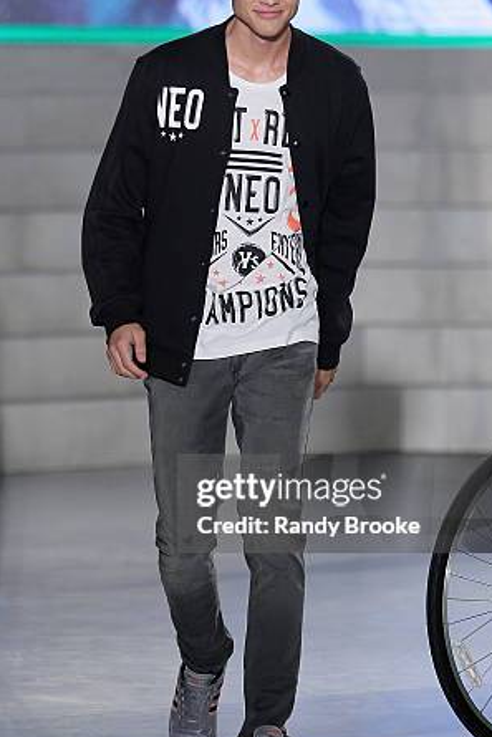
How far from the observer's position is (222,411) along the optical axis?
286 inches

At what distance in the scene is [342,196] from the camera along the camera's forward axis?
7311mm

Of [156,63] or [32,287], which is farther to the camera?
[32,287]

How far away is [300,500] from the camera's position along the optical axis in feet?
23.5

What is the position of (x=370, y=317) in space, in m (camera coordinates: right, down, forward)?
(0.43, -0.18, 15.78)

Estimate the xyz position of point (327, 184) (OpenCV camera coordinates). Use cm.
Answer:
(13, -29, 722)

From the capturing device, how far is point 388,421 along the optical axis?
50.2 feet

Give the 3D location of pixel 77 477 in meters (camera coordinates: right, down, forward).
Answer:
(-0.52, 0.34, 14.28)

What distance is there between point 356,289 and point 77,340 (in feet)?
3.85

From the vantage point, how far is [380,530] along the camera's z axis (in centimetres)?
1320

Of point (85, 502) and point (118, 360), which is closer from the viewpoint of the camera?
point (118, 360)

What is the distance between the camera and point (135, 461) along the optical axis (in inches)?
583

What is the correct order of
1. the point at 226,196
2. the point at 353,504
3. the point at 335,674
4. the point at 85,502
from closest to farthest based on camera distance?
the point at 226,196 < the point at 335,674 < the point at 353,504 < the point at 85,502

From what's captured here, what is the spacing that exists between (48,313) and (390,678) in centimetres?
638

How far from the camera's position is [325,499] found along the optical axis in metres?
8.98

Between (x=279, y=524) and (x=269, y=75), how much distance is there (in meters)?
0.70

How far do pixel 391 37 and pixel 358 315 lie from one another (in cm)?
433

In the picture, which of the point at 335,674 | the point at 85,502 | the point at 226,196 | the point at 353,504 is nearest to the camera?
the point at 226,196

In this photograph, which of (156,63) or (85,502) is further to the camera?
(85,502)

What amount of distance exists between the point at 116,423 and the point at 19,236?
1.11 meters

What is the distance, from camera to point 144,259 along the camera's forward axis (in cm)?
724

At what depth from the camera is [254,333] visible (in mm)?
7091

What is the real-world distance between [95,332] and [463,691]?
7.74m
